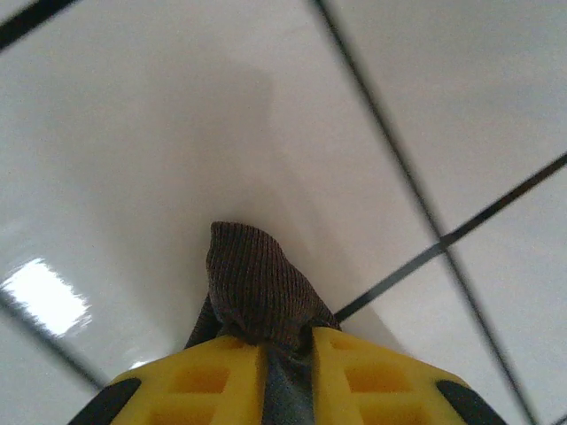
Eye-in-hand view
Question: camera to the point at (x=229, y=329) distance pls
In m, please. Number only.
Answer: 0.079

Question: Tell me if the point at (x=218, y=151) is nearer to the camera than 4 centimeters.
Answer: no

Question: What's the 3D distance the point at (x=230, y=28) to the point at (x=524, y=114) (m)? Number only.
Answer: 0.081

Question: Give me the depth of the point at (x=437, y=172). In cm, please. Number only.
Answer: 9.5

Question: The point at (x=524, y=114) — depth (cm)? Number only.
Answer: 9.5

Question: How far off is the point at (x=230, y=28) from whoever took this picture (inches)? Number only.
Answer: 3.0

